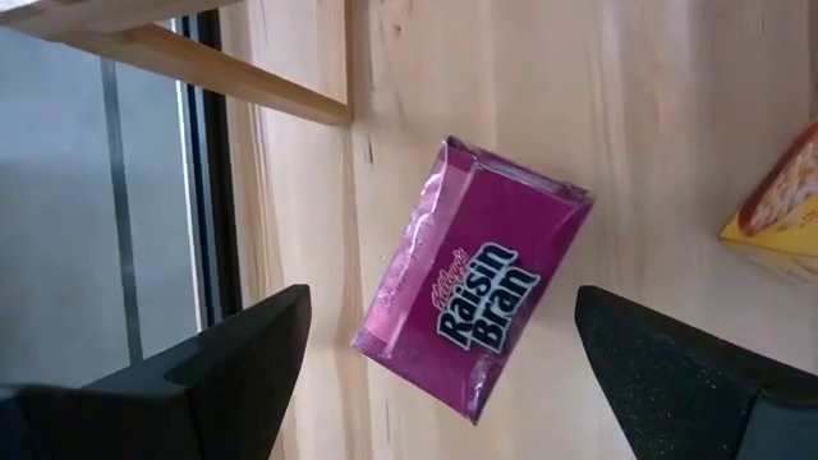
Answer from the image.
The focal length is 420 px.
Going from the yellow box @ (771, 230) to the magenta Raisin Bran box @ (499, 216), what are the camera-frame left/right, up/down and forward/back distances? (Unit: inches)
Left: 4.6 in; up: 0.1 in; back: 2.0 in.
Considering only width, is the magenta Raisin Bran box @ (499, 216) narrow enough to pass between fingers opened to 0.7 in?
No.
